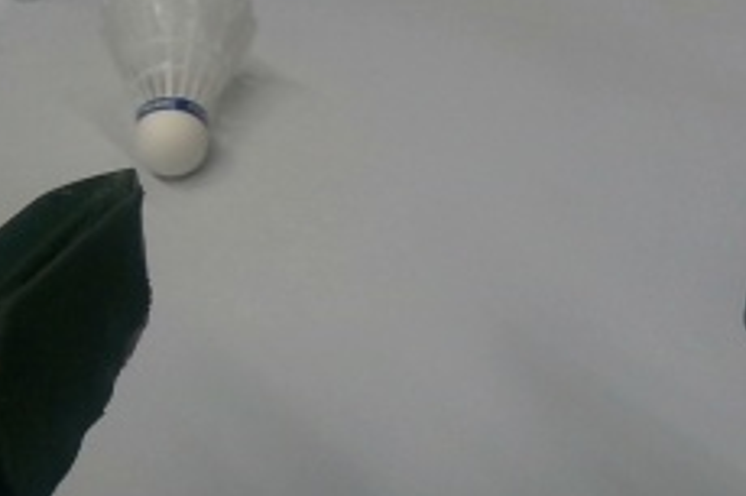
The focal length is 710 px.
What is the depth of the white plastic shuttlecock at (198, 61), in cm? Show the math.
Actual size: about 5.2 cm
Edges: (127, 81), (249, 47)
Apparent size = sqrt((249 - 127)^2 + (81 - 47)^2) = 127 px
Distance = focal length * actual size / apparent size = 710 * 5.2 / 127 = 29.1 cm
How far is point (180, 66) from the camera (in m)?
0.264
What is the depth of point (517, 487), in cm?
16.8
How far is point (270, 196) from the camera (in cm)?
25.3
